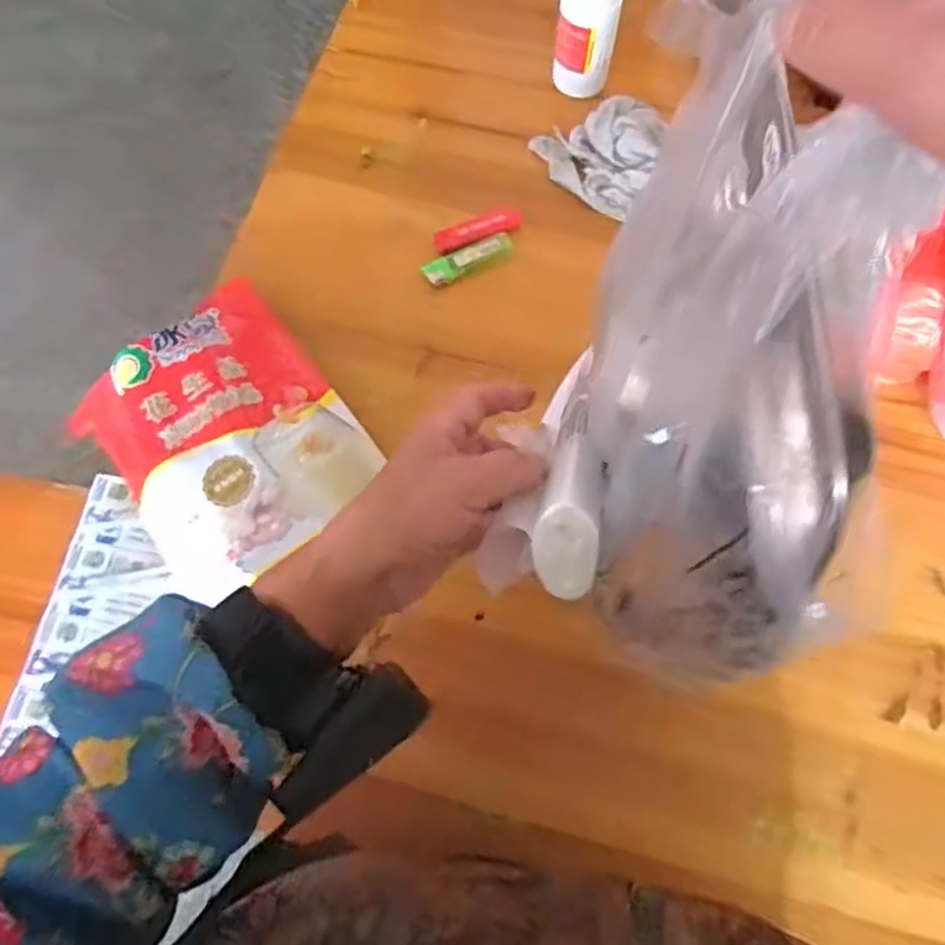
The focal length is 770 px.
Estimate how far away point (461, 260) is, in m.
0.63
